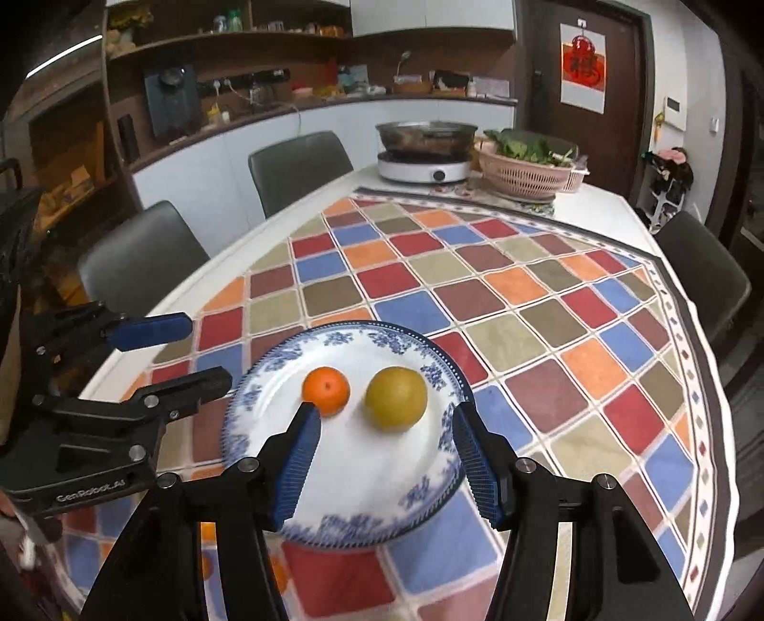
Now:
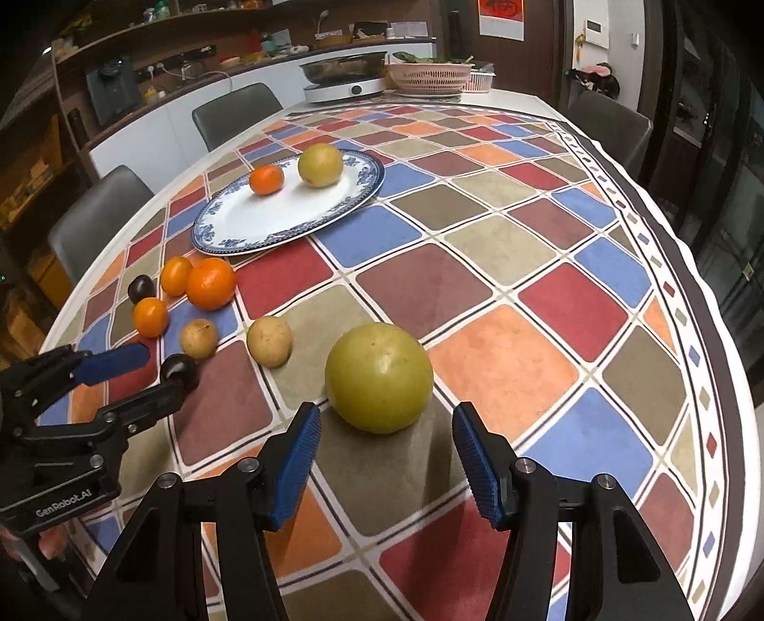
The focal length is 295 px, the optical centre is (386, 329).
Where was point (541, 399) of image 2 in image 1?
out of view
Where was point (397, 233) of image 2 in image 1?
[471, 553]
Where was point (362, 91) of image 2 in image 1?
[445, 178]
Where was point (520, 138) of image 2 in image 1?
[626, 317]
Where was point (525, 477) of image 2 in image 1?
on the gripper
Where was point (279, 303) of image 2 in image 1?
[334, 612]
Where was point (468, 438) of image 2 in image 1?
on the gripper
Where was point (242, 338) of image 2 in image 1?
out of view
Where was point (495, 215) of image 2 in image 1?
hidden
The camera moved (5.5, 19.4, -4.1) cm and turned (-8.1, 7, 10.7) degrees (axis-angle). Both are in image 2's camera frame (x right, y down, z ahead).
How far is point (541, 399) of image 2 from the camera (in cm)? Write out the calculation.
Match in image 1: out of view, so can't triangulate
Estimated depth ≈ 13.5 cm
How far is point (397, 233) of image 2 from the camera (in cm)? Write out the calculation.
Match in image 1: (471, 553)
Lens distortion: too large to triangulate
Estimated depth ≈ 22.2 cm
